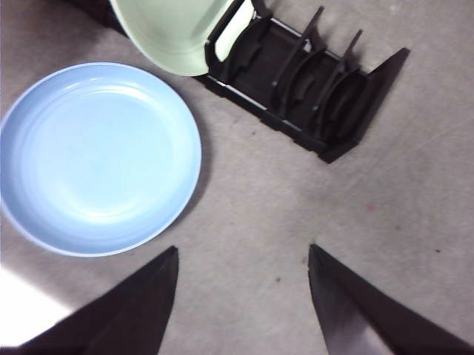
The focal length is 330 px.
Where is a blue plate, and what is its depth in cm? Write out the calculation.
Position in the image: (101, 143)
Edge pixels: (100, 63), (100, 255)
Apparent size = 255 − 63 = 192 px
True size ≈ 19.7 cm
Depth = focal length × true size / apparent size = 330 × 19.7 / 192 = 33.9 cm
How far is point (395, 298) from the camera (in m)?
0.366
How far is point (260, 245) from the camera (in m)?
0.361
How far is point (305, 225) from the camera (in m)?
0.372
